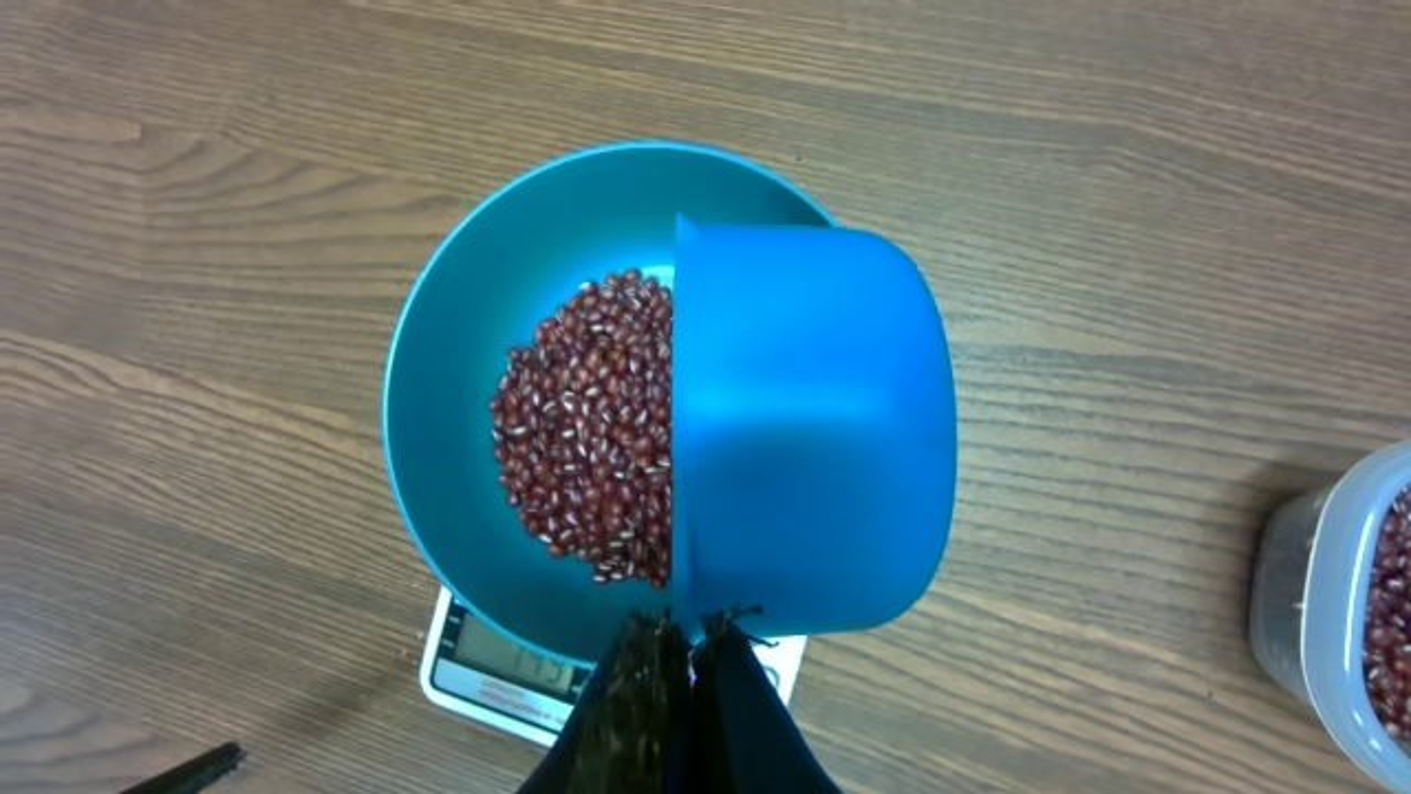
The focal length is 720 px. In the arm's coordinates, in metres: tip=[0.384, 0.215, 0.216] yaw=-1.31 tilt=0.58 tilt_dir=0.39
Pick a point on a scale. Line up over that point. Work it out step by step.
Scale: at (497, 682)
Where the gripper would land: (743, 545)
Error right in the picture ≈ -0.103 m
Error up in the picture ≈ -0.057 m
Picture right, in the arm's axes = (cos(yaw), sin(yaw)) = (cos(-1.31), sin(-1.31)) = (0.258, -0.966)
Picture up, in the arm's axes = (-sin(yaw), cos(yaw)) = (0.966, 0.258)
Move = error right * picture right + error up * picture up = -0.103 * (0.258, -0.966) + (-0.057) * (0.966, 0.258) = (-0.082, 0.085) m
Goal = tip + move = (0.384, 0.215) + (-0.082, 0.085) = (0.302, 0.300) m
Distance to move = sqrt((-0.082)^2 + 0.085^2) = 0.118 m
Lined up already (within 0.02 m)? 0.118 >= 0.02, so no
